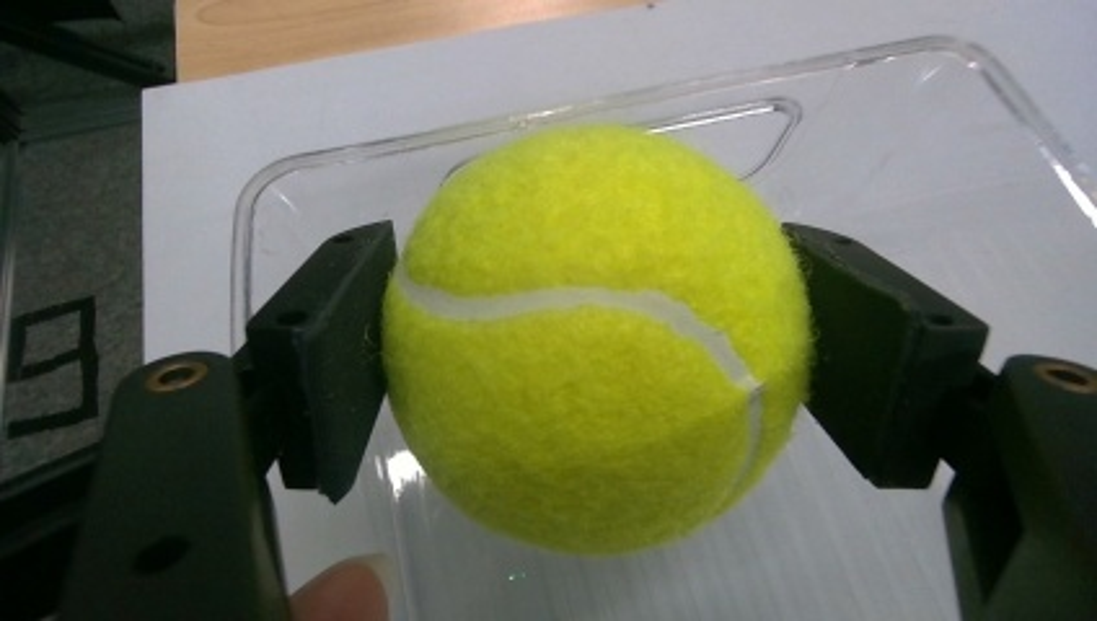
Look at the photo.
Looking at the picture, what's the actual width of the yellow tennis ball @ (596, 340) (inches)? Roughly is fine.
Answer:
Probably around 3in.
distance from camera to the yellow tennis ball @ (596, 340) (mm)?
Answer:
About 75mm.
